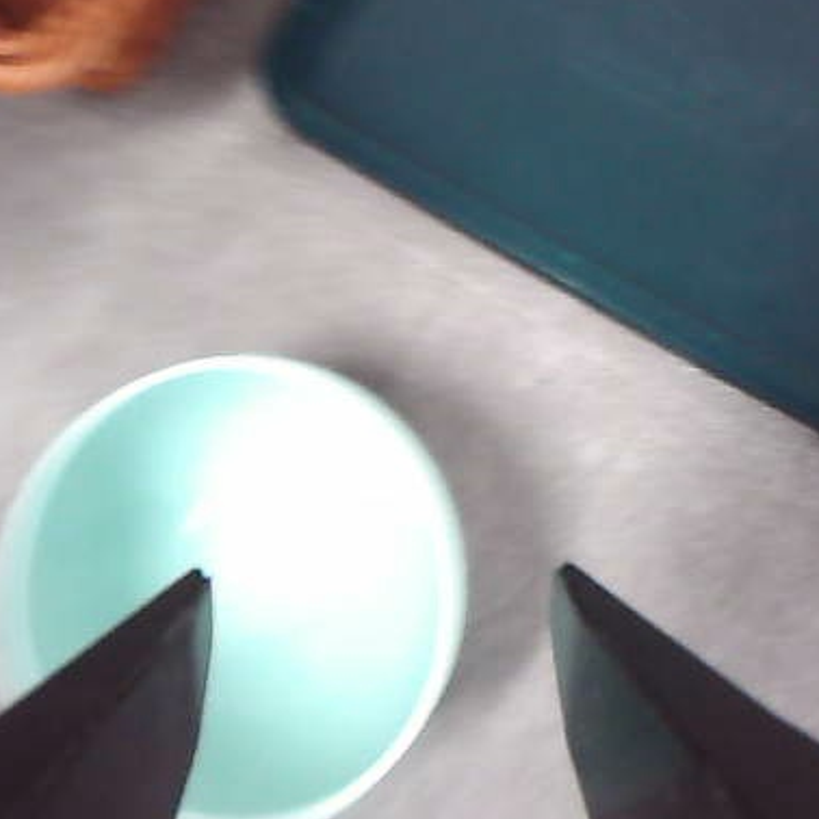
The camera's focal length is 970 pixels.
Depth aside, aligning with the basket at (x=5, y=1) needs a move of 136 millimeters left and 67 millimeters up.
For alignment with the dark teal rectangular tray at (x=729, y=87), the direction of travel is right.
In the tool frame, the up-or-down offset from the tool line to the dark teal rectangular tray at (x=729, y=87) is 42 millimeters up.
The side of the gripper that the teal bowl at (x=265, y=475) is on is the left.
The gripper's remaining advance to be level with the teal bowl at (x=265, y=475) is 171 millimeters.
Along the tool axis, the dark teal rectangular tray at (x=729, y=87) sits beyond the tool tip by 214 millimeters.
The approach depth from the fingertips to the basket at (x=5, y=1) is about 279 millimeters.
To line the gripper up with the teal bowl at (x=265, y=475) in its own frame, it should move 36 millimeters left and 72 millimeters down.
